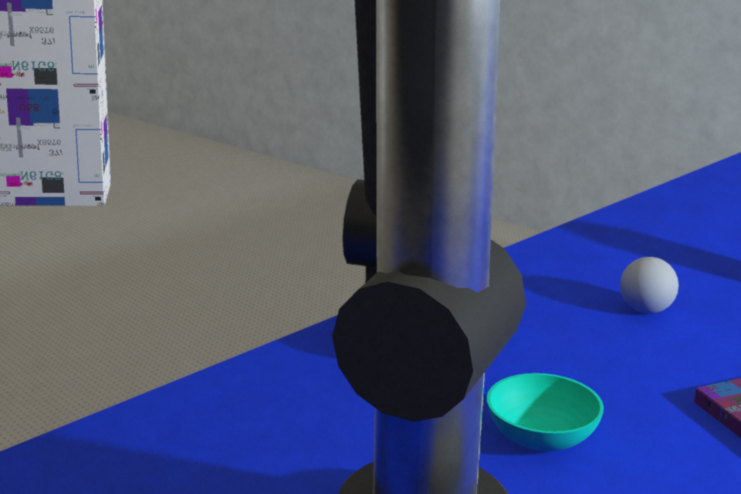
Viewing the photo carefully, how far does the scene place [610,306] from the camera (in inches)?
51.22

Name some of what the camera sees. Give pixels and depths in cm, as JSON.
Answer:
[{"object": "bowl", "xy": [544, 411], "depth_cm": 107.1}]

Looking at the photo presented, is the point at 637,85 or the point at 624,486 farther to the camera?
the point at 637,85

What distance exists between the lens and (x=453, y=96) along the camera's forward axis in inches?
28.52

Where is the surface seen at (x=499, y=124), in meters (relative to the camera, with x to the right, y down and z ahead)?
(0.437, -0.416, 3.808)

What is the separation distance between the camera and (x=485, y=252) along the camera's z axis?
788 millimetres

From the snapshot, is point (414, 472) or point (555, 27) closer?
point (414, 472)

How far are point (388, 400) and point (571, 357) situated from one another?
0.43m

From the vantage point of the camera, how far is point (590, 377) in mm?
1148

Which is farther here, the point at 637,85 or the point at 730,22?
the point at 637,85

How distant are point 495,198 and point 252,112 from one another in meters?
1.16

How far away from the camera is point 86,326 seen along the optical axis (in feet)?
10.27

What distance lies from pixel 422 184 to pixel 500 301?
11.8 cm

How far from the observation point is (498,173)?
387.0 centimetres

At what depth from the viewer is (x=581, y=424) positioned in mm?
1043

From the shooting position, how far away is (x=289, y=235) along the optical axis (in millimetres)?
3762

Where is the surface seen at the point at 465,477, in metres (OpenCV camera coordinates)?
(0.072, 0.175, 0.849)

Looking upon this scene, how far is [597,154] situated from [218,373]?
2657 millimetres
